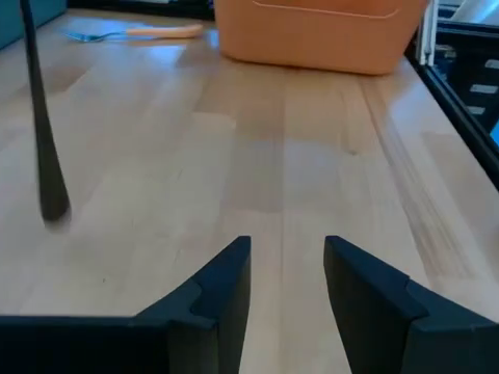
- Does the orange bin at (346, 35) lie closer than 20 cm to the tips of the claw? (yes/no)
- no
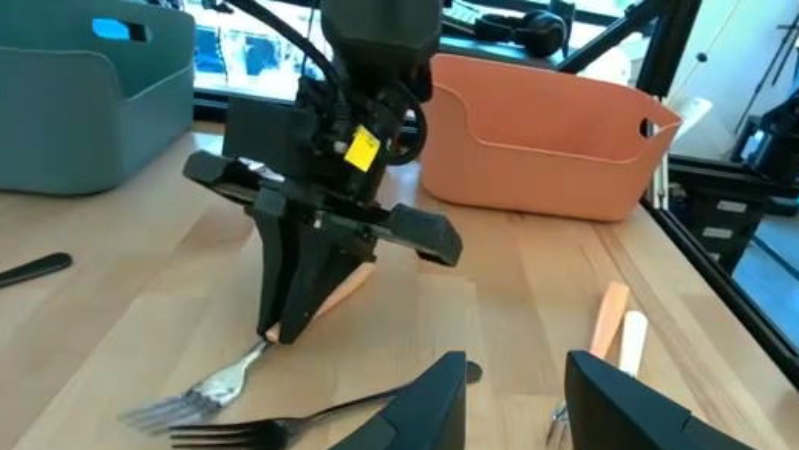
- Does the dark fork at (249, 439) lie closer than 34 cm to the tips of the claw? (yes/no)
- yes
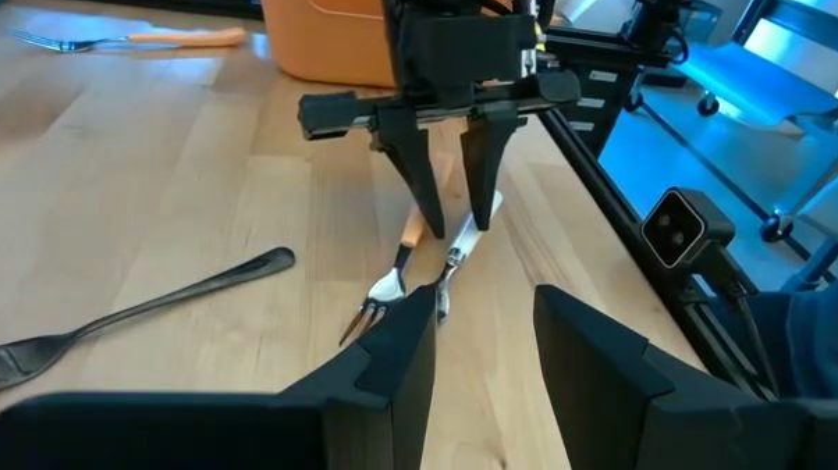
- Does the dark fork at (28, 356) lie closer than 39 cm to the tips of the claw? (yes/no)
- yes
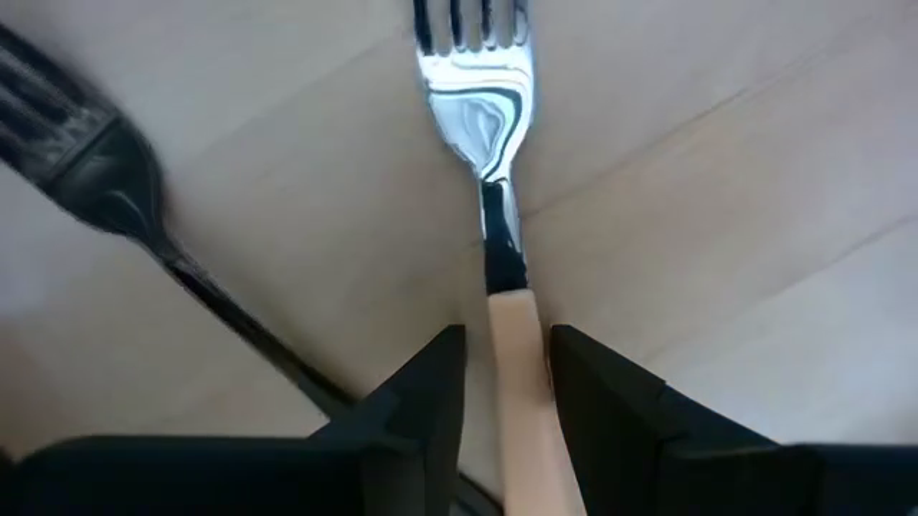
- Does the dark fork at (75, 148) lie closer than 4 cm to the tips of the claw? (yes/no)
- no
